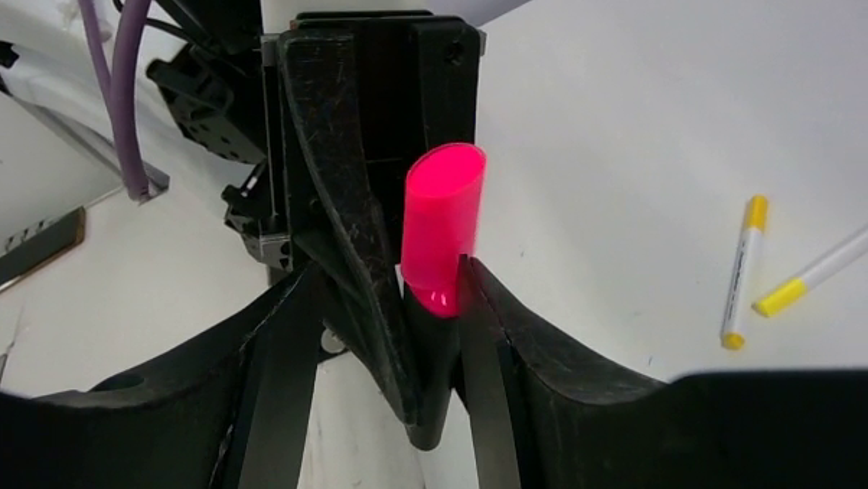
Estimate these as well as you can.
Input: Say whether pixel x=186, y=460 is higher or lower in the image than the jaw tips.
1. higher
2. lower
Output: 2. lower
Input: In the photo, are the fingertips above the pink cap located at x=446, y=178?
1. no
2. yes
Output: 1. no
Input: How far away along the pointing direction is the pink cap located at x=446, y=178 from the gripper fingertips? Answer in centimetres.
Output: 0.9 centimetres.
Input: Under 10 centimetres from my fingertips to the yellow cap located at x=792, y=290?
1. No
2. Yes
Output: 1. No
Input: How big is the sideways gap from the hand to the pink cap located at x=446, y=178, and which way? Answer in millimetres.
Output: 14 millimetres right.
